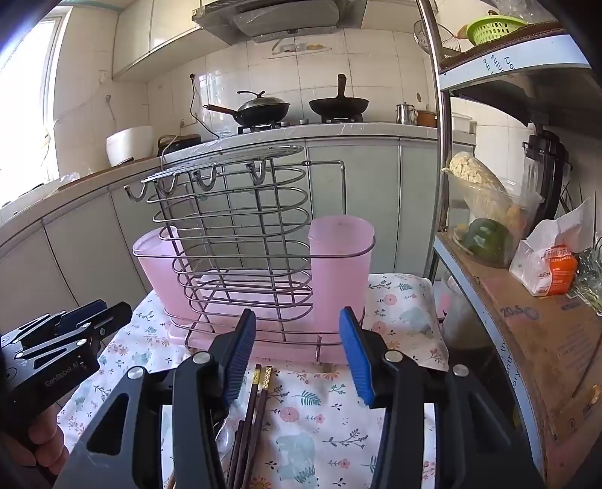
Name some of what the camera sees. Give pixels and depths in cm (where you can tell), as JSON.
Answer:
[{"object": "floral cloth", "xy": [324, 406], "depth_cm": 21.0}, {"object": "tissue pack", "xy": [549, 267]}, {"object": "metal pole", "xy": [444, 119], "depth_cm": 37.7}, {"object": "wire utensil rack", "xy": [241, 233]}, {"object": "clear spoon", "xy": [226, 436]}]

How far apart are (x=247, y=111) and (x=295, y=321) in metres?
1.143

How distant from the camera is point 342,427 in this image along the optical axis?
7.24 inches

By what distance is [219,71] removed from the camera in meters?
1.171

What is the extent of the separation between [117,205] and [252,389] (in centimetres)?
96.6

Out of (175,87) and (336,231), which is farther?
(175,87)

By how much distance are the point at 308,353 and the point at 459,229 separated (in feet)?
1.340

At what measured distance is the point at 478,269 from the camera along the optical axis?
0.339 meters

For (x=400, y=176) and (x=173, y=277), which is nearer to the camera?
(x=173, y=277)

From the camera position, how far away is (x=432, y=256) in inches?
21.24

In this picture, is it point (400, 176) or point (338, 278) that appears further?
point (400, 176)

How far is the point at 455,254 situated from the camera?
39.9 centimetres

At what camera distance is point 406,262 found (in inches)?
42.40

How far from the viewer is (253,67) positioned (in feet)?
3.759

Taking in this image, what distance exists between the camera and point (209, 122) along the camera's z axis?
4.493 ft

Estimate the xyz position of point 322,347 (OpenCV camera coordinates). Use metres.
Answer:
(0.026, 0.102, 0.245)

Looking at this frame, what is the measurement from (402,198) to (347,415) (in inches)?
36.65

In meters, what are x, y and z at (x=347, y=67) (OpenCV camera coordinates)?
(0.306, -1.190, 1.082)
